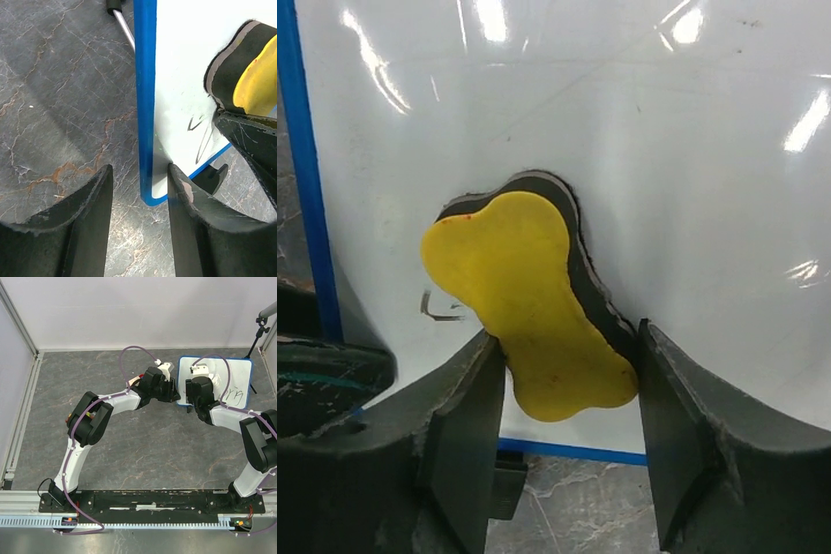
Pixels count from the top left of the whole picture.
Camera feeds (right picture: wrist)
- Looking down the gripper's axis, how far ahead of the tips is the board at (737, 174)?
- Close to 1.6 centimeters.
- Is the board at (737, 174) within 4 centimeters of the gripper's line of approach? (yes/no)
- No
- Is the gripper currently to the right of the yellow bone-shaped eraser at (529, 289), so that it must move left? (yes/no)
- Yes
